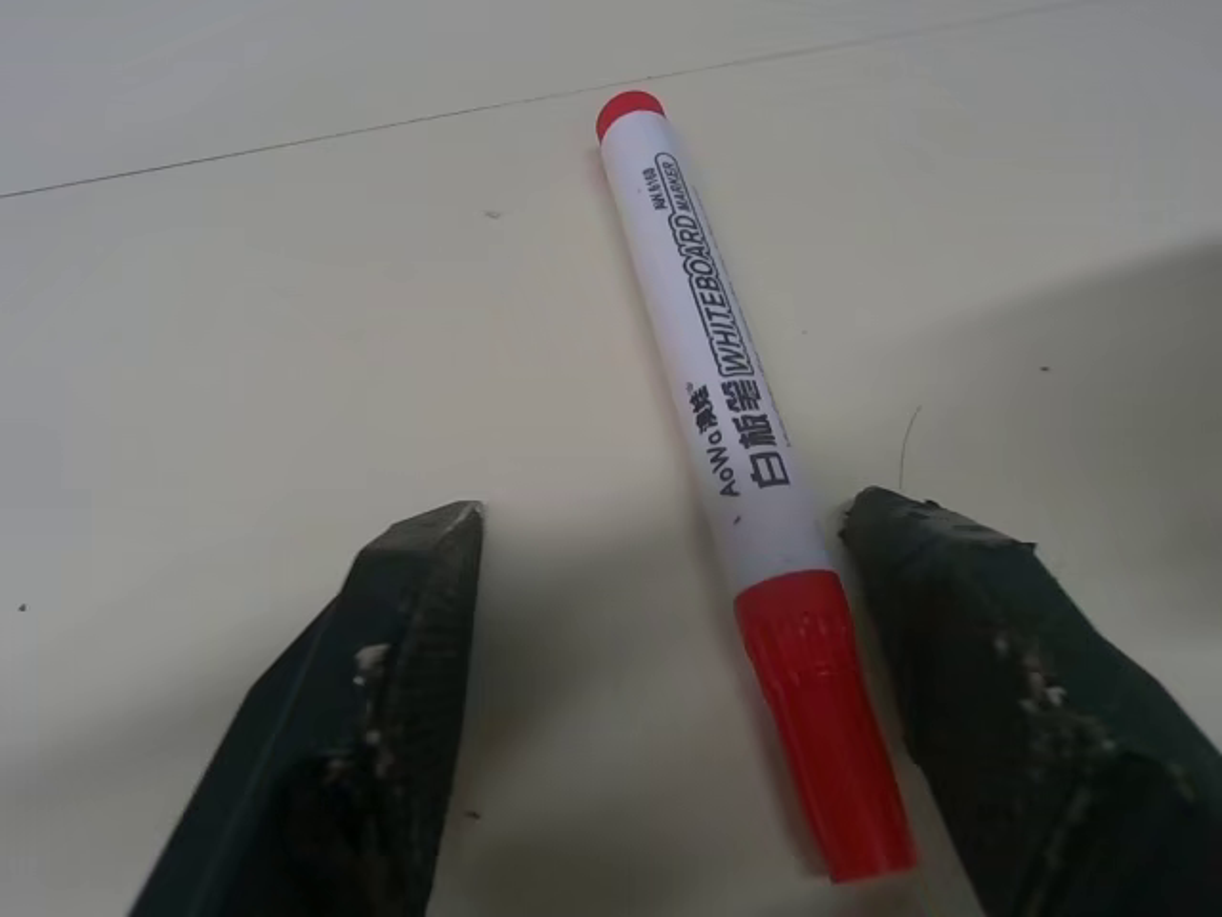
1. What distance is the red marker @ <745, 480> from the camera at in cm? No need to be exact. Write numbers in words.
Ten centimetres.
2. Would a 3 centimetres slot accommodate the red marker @ <745, 480> widthwise? Answer yes or no.
Yes.
